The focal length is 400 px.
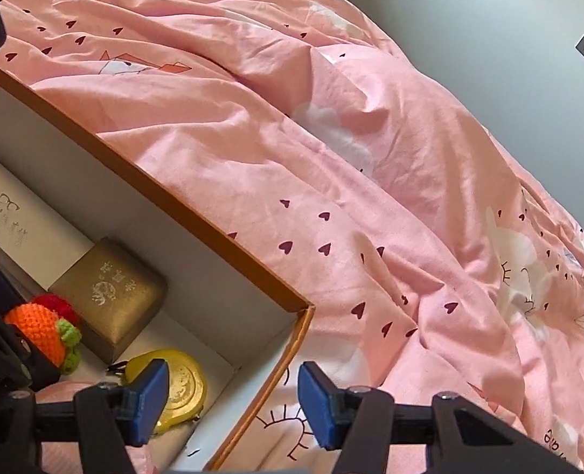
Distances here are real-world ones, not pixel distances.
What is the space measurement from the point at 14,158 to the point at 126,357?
0.180 meters

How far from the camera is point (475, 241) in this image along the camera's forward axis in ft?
1.553

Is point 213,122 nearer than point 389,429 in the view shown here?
No

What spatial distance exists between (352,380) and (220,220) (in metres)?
0.163

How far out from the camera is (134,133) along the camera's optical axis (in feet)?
1.105

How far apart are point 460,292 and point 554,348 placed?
28.4 cm

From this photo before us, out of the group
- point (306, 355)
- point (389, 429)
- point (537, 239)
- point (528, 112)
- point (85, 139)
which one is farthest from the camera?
point (528, 112)

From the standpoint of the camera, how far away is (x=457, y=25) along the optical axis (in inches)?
60.45

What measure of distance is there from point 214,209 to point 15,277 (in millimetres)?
161

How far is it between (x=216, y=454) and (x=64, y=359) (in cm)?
10.0

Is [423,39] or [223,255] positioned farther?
[423,39]

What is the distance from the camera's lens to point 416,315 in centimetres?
38.8

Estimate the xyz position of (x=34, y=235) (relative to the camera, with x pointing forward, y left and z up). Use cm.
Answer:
(24.3, 18.0, 0.5)

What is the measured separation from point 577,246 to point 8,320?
104.0cm

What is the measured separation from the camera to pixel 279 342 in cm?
22.0

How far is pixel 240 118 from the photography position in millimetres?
437

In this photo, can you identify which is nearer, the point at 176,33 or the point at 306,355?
the point at 306,355

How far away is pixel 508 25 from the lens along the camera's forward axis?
1.395 metres

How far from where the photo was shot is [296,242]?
332 mm

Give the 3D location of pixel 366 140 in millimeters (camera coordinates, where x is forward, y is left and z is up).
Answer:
(504, -97, 124)

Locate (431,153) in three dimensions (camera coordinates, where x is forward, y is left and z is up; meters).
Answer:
(0.484, -0.178, 0.106)

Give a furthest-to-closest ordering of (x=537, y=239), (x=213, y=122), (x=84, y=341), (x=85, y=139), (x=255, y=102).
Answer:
(x=537, y=239) > (x=255, y=102) > (x=213, y=122) > (x=84, y=341) > (x=85, y=139)

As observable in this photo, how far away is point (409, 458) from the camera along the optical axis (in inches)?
8.24
